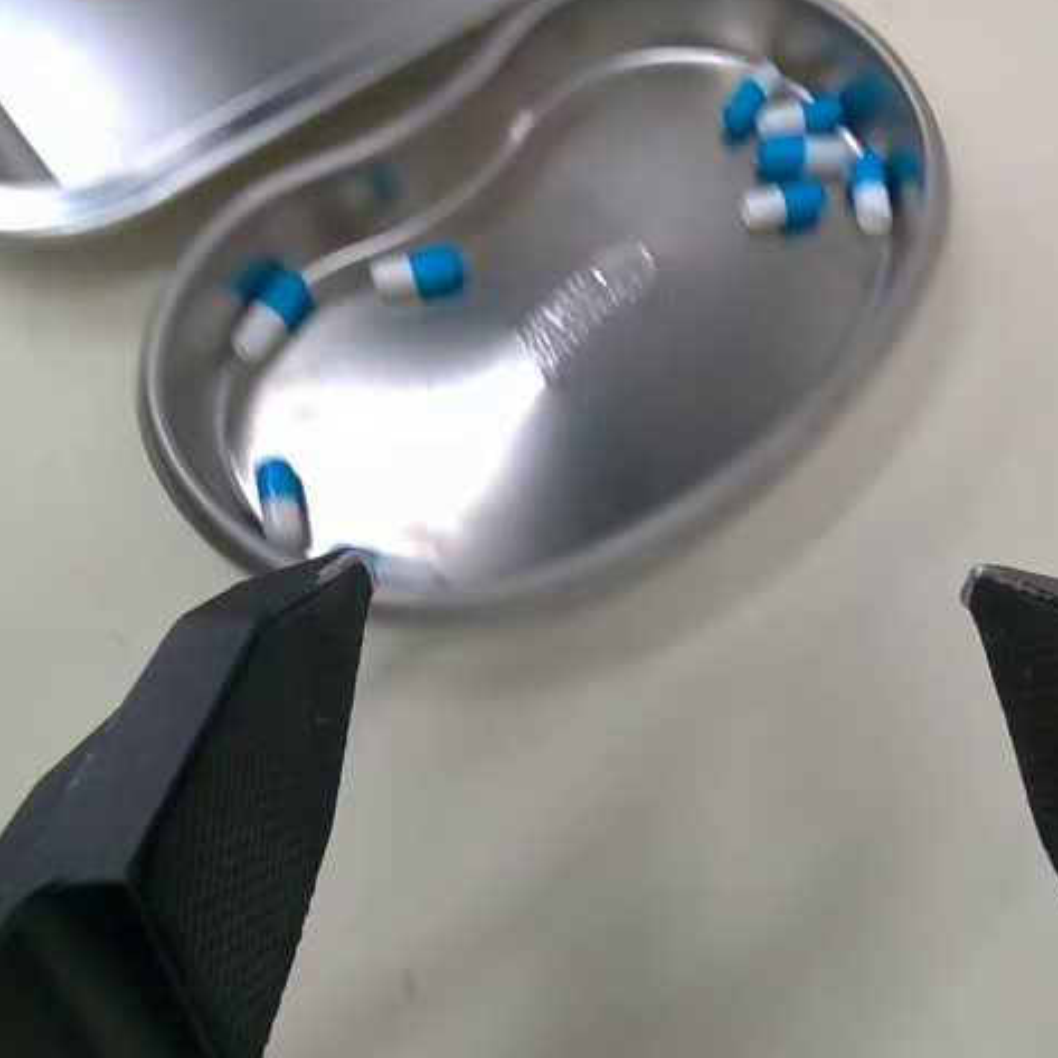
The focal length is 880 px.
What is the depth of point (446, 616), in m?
0.147
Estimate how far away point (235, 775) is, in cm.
6.4
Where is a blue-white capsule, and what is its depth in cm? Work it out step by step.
Location: (280, 307)
Endpoints: (239, 358), (303, 280)
Apparent size = sqrt((303 - 239)**2 + (358 - 280)**2) = 101 px
Actual size ~ 2.2 cm
Depth = focal length * actual size / apparent size = 880 * 2.2 / 101 = 19.2 cm
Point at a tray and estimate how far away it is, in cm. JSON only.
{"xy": [520, 437], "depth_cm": 18.3}
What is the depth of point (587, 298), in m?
0.196
